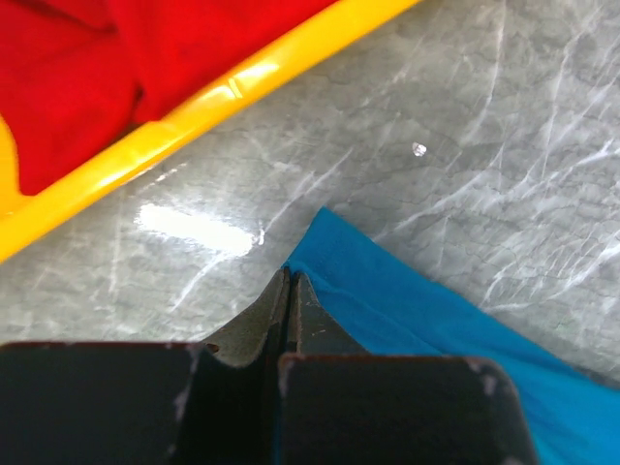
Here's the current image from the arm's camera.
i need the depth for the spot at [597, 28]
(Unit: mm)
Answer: Depth: 175 mm.
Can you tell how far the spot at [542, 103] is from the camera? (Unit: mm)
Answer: About 184 mm from the camera.
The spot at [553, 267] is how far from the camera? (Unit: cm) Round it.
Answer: Depth: 21 cm.
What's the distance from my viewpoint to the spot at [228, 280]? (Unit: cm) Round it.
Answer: It's roughly 21 cm from the lens.
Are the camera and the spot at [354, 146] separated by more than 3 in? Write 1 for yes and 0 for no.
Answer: 1
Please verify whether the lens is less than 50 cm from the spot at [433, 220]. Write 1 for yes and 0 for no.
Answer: 1
